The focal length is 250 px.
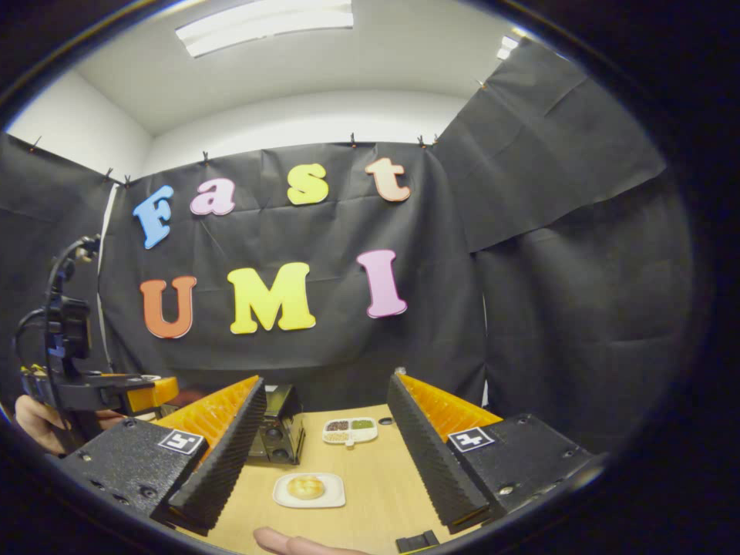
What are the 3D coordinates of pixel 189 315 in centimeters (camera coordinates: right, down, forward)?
(-76.4, 18.7, 83.9)

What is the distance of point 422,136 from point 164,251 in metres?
1.682

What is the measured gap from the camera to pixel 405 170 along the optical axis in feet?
4.023

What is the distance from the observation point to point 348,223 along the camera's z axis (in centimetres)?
108.4

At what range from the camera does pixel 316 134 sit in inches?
52.42

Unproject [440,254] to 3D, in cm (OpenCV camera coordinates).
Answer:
(33.0, -11.8, 111.2)

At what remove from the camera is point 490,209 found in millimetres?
939

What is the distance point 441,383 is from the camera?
96.4cm

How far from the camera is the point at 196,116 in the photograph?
1408 millimetres

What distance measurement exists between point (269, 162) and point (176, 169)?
0.583 meters

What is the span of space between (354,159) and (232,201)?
0.695m

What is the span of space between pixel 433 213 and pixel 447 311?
53.5 cm

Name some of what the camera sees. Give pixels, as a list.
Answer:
- table (368, 493)

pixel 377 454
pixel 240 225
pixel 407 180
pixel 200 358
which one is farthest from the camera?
pixel 407 180

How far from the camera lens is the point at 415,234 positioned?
111.0 cm

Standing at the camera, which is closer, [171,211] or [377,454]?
[377,454]

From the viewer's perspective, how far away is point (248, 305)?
923 mm

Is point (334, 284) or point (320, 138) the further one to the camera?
point (320, 138)
